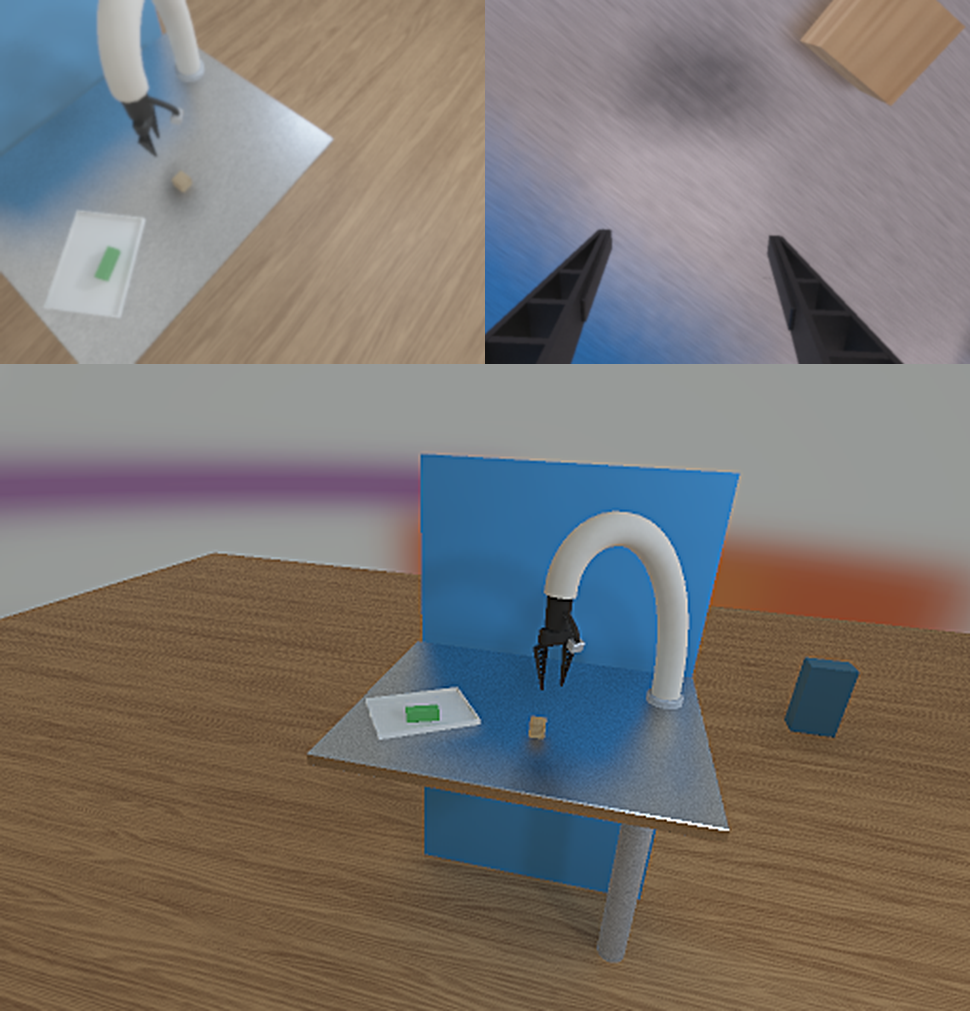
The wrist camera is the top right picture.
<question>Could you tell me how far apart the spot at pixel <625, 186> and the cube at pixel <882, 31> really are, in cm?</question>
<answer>~12.7cm</answer>
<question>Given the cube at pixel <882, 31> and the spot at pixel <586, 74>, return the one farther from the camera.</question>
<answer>the spot at pixel <586, 74></answer>
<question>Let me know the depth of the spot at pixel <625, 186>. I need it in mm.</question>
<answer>~209mm</answer>
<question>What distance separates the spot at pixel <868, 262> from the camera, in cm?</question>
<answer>~23.1cm</answer>
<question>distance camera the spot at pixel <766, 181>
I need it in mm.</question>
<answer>~212mm</answer>
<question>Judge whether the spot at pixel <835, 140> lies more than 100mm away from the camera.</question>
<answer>yes</answer>
